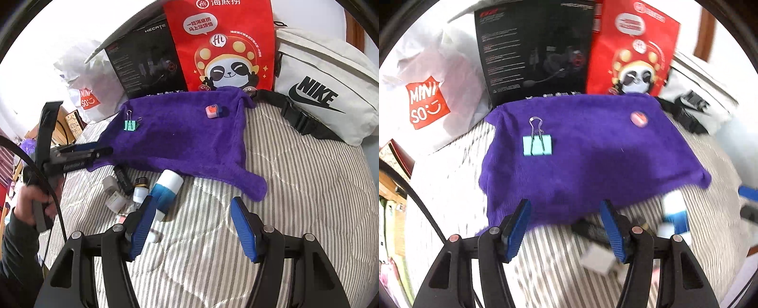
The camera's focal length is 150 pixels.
Of point column 232, row 81 and the striped bedding at column 299, row 190, the camera is closer to the striped bedding at column 299, row 190.
Along the camera's viewing axis, the small pink cube at column 211, row 111 is 30.4 centimeters out.
Point column 259, row 71 lies at roughly 28.8 centimeters from the camera.
The camera sees point column 183, row 284 at a depth of 14.0 centimeters.
From the viewpoint of this photo, point column 301, row 205 is 16.6 centimeters away.
